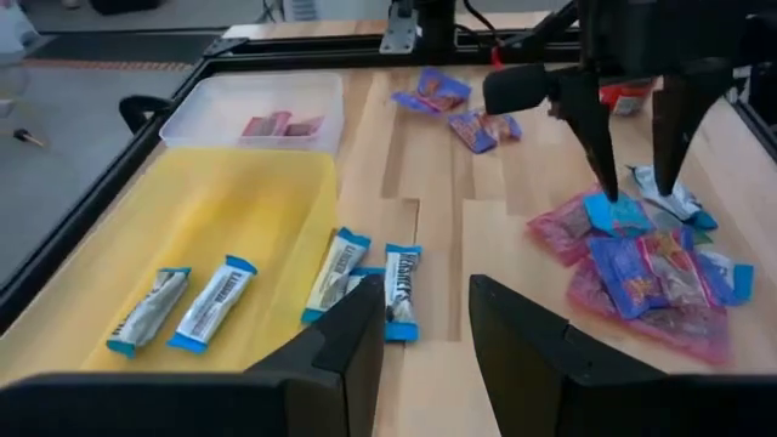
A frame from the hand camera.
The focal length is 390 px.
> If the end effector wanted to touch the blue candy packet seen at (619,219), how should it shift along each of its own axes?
right: 7.6 inches / down: 2.4 inches / forward: 9.2 inches
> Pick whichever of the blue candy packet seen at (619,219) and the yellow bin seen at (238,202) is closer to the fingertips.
the blue candy packet
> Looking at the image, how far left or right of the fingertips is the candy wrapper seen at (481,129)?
right: 3.8 inches
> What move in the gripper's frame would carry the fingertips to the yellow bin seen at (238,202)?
left: 7.1 inches / down: 2.8 inches / forward: 12.5 inches
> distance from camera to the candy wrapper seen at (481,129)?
approximately 18.5 inches
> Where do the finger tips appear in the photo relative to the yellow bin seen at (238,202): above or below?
below
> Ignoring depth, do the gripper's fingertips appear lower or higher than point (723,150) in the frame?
lower
